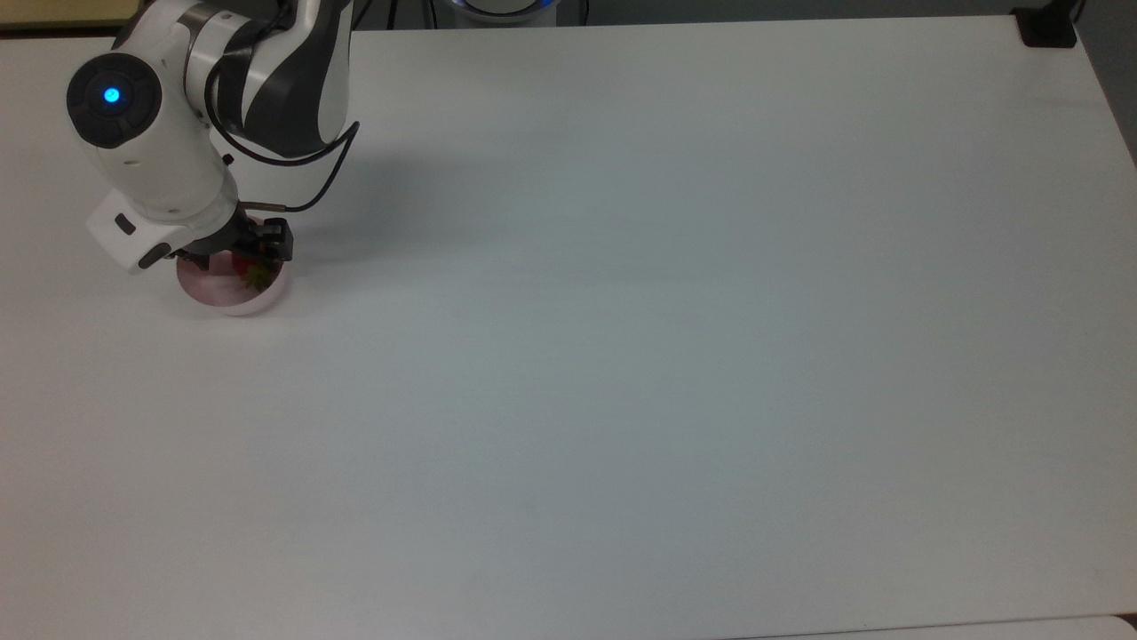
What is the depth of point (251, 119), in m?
0.647
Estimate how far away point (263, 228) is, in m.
0.821
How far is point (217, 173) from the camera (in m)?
0.690
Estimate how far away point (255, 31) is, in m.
0.643
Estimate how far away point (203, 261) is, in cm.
89.1
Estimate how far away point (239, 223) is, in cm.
77.8
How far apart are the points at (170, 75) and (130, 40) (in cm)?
4.4
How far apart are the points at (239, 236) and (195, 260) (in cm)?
11.7
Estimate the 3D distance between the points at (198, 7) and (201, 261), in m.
0.322
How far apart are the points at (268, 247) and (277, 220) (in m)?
0.059
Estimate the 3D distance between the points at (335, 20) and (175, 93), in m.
0.138
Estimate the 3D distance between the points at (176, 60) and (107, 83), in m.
0.058
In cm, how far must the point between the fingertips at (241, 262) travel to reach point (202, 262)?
4.2
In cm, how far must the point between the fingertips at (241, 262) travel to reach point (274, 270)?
4.2
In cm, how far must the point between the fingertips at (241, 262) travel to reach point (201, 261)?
4.4
